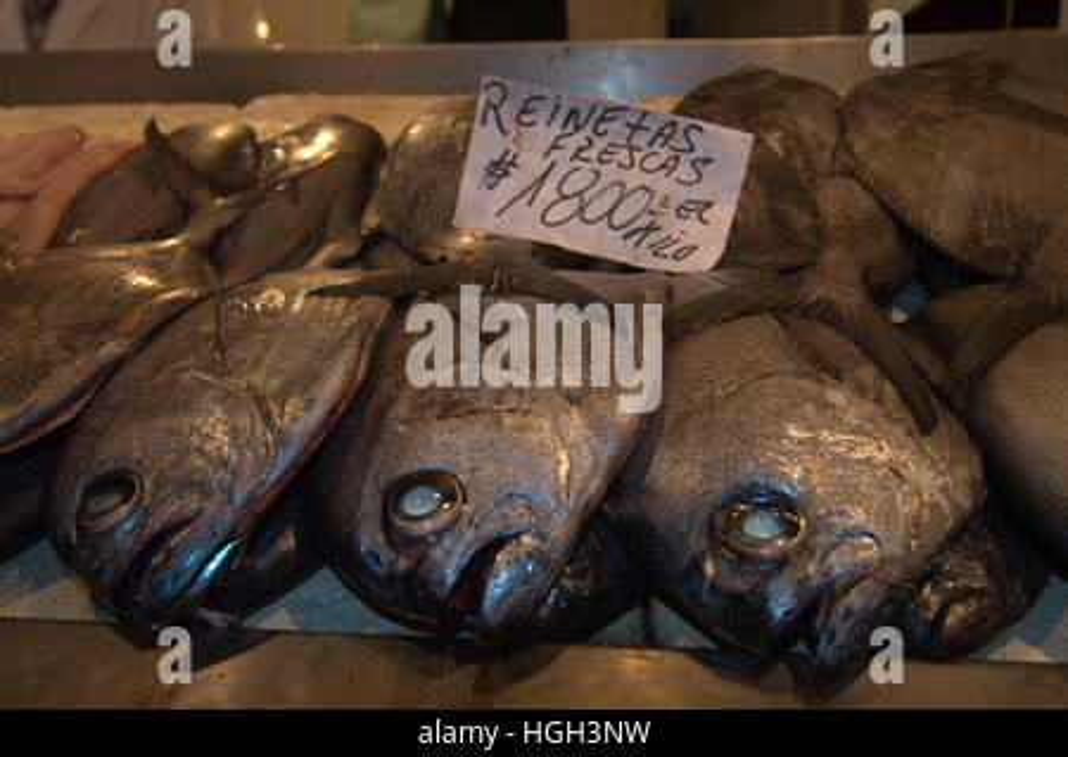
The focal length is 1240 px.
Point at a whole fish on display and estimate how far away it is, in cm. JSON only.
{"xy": [786, 490], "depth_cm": 66.1}
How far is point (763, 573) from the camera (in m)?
0.647
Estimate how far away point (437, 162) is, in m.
0.958
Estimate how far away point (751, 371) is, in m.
0.719
